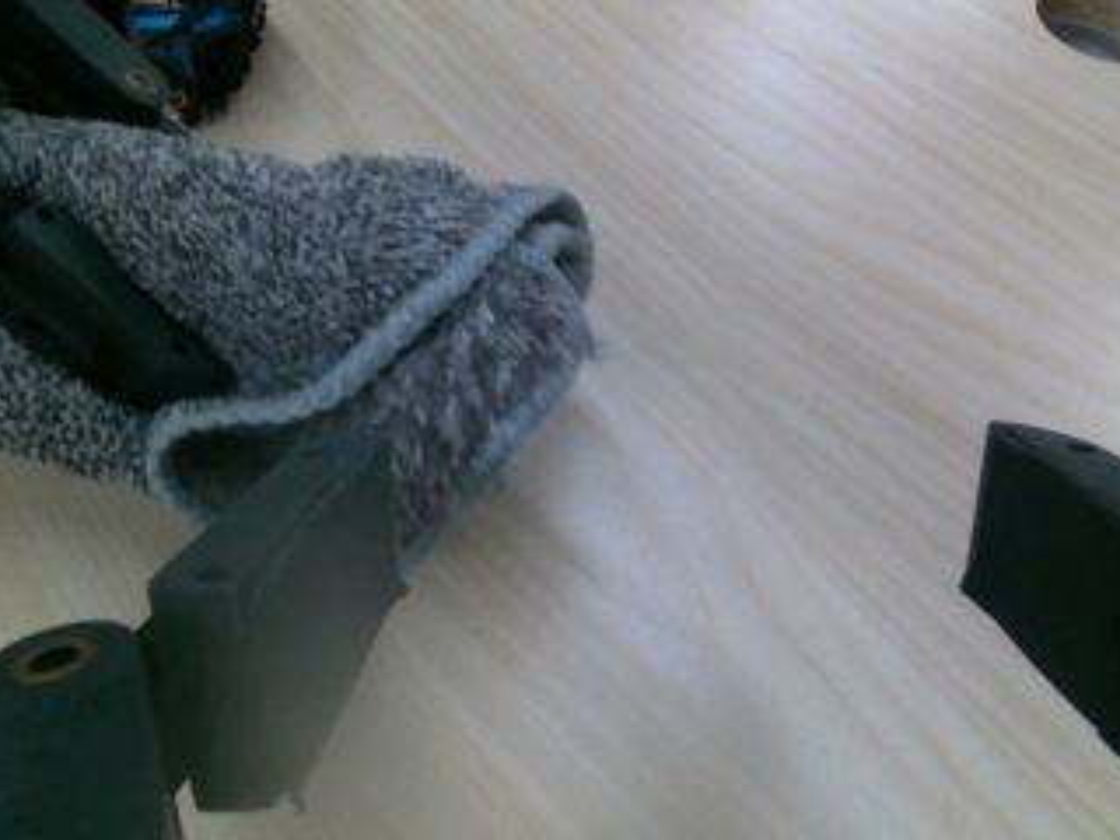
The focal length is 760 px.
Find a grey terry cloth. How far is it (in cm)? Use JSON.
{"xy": [376, 278], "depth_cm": 11.4}
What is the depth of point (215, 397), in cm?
12.5
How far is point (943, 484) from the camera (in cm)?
18.9
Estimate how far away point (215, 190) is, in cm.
11.5
